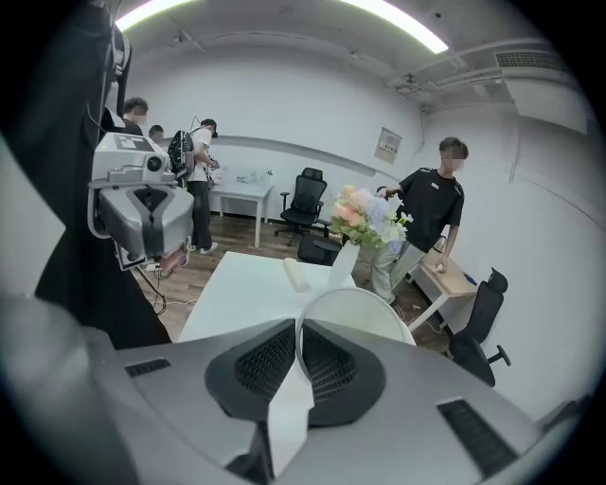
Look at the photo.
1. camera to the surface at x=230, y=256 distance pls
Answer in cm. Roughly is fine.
~60 cm.
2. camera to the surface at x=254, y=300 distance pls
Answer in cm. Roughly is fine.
~46 cm.
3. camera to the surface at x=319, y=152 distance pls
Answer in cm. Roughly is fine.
~211 cm.
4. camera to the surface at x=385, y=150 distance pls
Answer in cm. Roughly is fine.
~203 cm.
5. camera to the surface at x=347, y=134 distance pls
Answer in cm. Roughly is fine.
~192 cm.
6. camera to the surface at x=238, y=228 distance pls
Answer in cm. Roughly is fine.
~231 cm.
